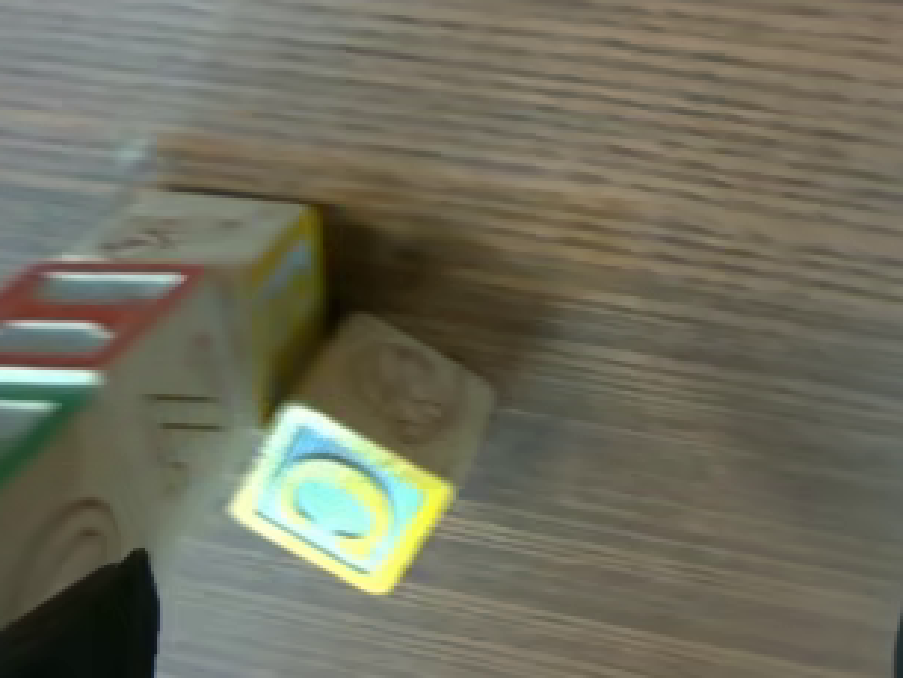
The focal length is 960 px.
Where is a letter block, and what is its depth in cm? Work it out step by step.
Location: (374, 436)
Opposite edges: (308, 560), (425, 347)
Size in the image = √((425 - 308)² + (560 - 347)²) = 243 px
True size ≈ 4.0 cm
Distance from the camera = focal length · true size / size in the image = 960 · 4.0 / 243 = 15.8 cm
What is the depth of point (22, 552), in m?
0.099
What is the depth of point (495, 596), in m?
0.198
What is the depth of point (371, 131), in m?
0.158
